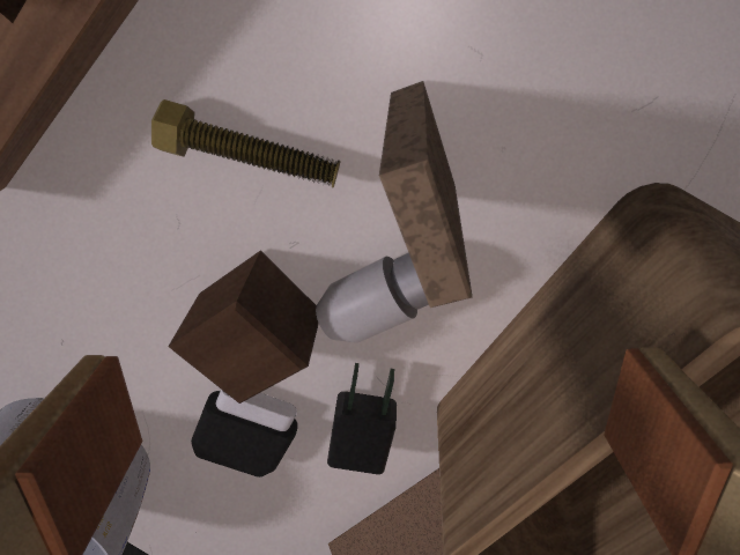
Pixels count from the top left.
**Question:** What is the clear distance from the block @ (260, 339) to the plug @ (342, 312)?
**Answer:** 0.5 cm.

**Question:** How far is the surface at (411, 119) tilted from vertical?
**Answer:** 0°.

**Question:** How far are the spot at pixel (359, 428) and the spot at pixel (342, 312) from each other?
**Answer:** 5.5 cm.

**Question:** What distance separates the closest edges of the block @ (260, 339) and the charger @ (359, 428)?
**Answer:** 2.3 cm.

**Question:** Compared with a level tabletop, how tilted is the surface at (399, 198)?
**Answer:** 1°.

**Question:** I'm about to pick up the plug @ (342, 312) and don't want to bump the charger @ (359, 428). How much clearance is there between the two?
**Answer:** 1.8 cm.

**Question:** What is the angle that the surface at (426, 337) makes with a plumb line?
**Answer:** 90°.

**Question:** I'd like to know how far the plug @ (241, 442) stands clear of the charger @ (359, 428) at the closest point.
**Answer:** 1.4 cm.

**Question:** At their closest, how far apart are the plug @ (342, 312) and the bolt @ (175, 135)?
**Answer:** 2.6 cm.

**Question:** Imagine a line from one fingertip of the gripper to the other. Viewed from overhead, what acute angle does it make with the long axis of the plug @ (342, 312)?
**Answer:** 32°.

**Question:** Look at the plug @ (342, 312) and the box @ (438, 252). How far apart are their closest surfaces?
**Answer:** 1.3 cm.

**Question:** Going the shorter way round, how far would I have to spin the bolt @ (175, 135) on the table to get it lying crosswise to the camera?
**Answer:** 15°.

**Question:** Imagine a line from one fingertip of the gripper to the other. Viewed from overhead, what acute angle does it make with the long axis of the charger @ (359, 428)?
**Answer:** 81°.

